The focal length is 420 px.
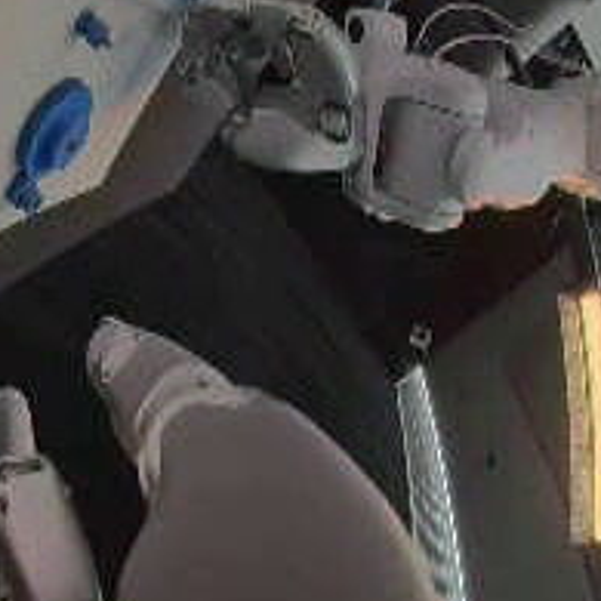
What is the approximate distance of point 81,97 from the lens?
0.784 feet

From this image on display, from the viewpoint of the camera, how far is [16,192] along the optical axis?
0.237 metres

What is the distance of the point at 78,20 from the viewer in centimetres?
20.2

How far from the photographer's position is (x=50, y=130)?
0.751 feet

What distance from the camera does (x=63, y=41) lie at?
0.202 m

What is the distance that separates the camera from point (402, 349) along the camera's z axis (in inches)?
117.78

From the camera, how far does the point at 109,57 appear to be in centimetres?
26.1
